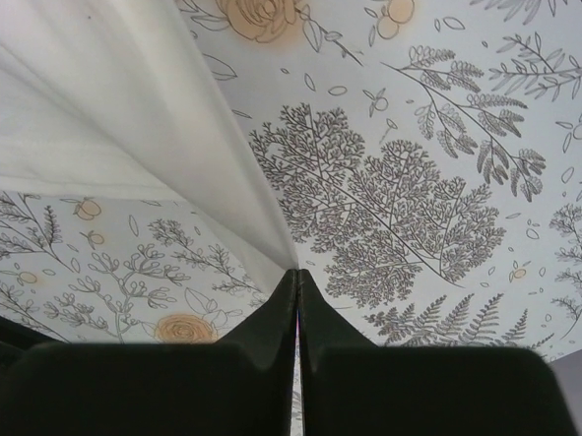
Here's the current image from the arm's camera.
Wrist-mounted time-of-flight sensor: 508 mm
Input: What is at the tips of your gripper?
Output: A plain white cloth
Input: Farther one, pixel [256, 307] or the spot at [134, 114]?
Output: pixel [256, 307]
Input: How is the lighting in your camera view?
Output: The lighting is rather dim and soft, with no strong glare.
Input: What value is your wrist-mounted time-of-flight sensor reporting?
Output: My wrist-mounted time-of-flight sensor reads 508 mm.
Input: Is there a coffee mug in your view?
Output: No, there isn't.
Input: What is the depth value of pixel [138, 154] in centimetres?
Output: 14.9
